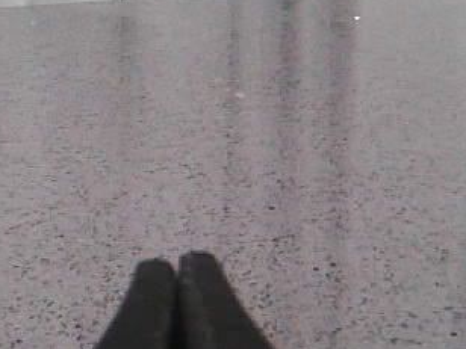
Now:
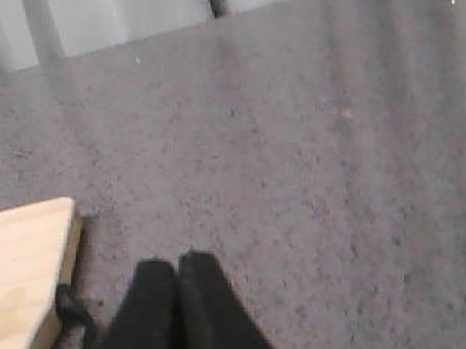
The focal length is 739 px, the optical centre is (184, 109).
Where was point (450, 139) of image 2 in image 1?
[337, 128]
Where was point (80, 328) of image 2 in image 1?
out of view
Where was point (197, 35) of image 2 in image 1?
[99, 10]
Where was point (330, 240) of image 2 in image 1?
[202, 200]
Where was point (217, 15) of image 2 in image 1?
out of view
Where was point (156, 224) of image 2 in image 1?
[18, 166]
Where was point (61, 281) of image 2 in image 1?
out of view
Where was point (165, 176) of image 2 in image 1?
[38, 125]
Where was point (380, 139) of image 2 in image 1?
[268, 120]
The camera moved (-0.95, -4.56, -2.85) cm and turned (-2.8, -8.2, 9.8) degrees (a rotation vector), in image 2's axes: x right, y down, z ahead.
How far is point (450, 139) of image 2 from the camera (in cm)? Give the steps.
Match in image 1: (337, 128)
Lens distortion: small
With the camera's turn undone = (337, 128) rotated by (2.8, 8.2, -9.8) degrees = (449, 55)
Shift in y = 55 − 139 = -84 px
Pixels from centre = 55 − 109 = -54 px
Depth = (focal length × move down − pixels from centre × move ahead) / shift = (739 × (-4.56) − (-54) × (-2.85)) / (-84) = (-3369.84 − 153.9) / (-84) = -3523.74 / (-84) = 41.9 cm
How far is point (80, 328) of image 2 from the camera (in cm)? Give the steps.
Match in image 1: out of view, so can't triangulate
Estimated depth ≈ 35.4 cm
